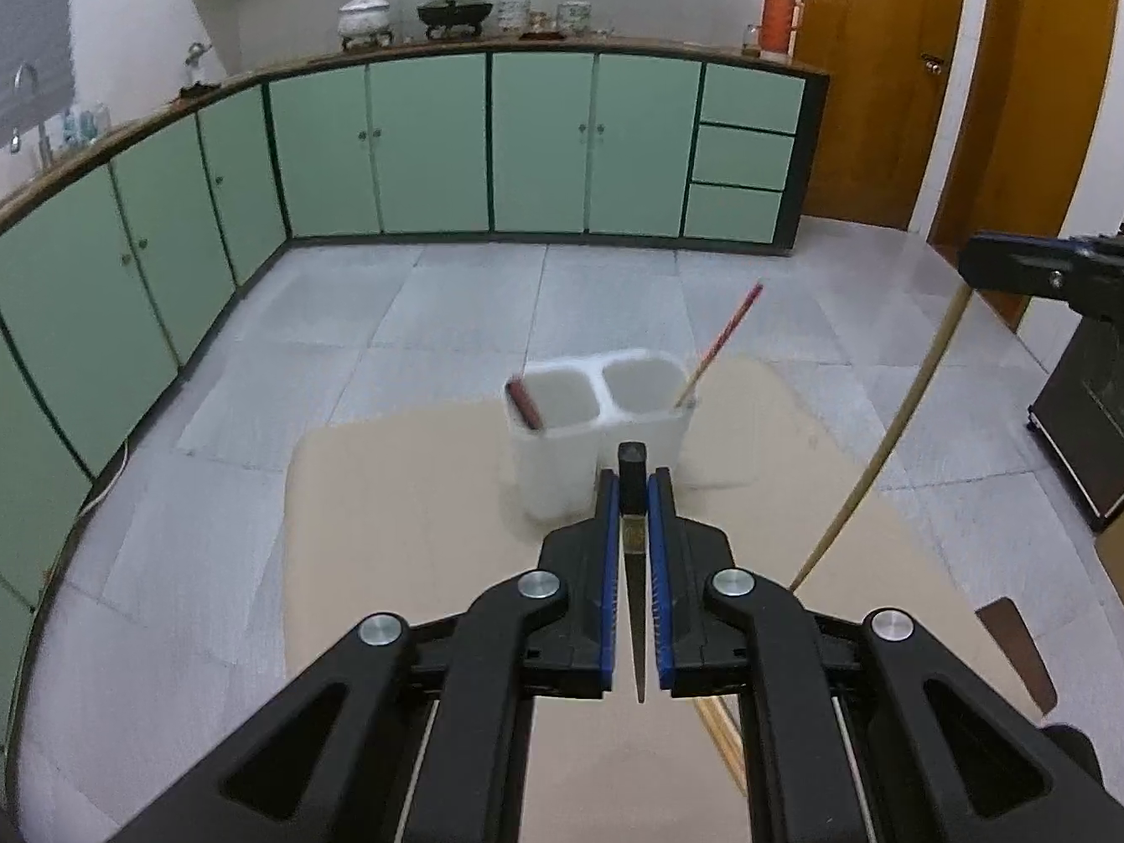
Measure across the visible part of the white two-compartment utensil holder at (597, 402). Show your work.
True size: about 13.8 cm
Edge pixels: (512, 447), (690, 418)
Size in the image = sqrt((690 - 512)^2 + (447 - 418)^2) = 180 px
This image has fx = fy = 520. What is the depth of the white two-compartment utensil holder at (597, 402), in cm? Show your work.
Distance from the camera = focal length * true size / size in the image = 520 * 13.8 / 180 = 39.9 cm
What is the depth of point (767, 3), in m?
1.586
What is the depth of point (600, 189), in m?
1.836
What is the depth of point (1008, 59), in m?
1.741
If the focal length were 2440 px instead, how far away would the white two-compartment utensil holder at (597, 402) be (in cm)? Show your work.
Distance from the camera = focal length * true size / size in the image = 2440 * 13.8 / 180 = 187.1 cm
